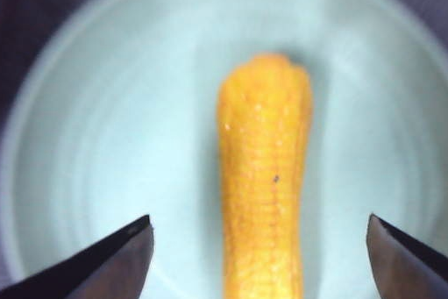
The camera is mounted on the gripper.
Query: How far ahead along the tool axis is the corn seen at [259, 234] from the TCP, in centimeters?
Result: 1.7
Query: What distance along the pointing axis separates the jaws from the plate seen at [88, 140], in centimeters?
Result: 6.1
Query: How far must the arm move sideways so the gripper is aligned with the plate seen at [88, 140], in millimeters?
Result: 81 to the left
